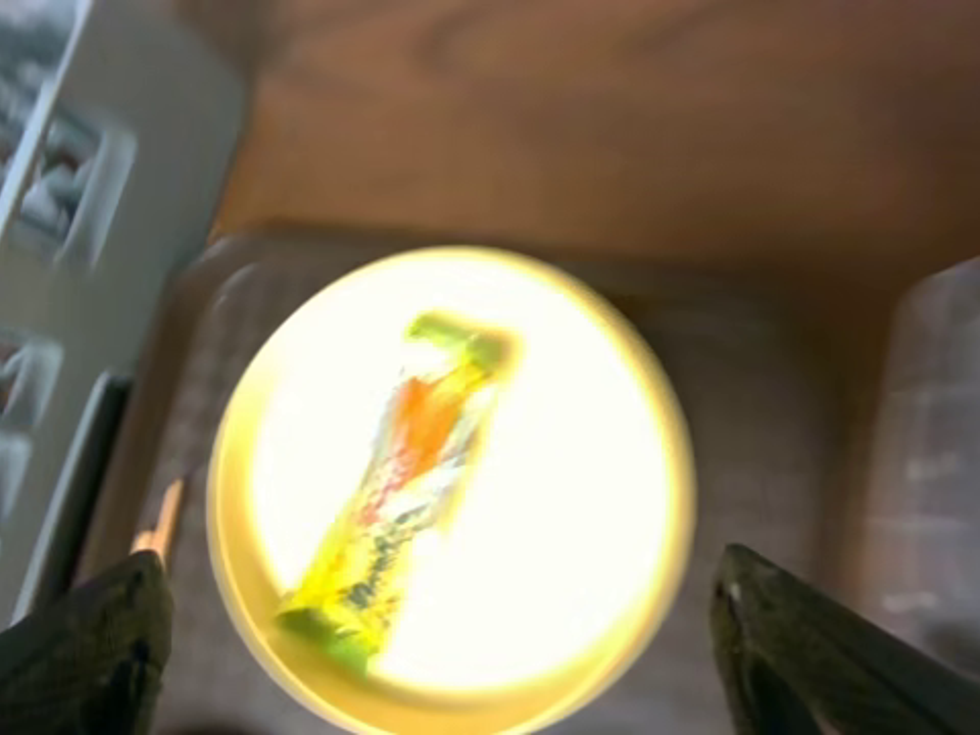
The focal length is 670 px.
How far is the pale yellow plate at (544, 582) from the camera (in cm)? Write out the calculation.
Physical span ≈ 19.4 cm
Opposite edges: (209, 491), (693, 491)
Span in the image = 693 - 209 = 484 px
Depth = focal length · physical span / span in the image = 670 · 19.4 / 484 = 26.9 cm
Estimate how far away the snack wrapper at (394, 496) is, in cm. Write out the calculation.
Physical span ≈ 14.0 cm
Opposite edges: (325, 649), (471, 328)
Span in the image = √((471 - 325)² + (649 - 328)²) = 353 px
Depth = focal length · physical span / span in the image = 670 · 14.0 / 353 = 26.6 cm
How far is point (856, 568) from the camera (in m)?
0.23
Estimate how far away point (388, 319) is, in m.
0.28
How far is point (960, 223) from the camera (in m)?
0.24
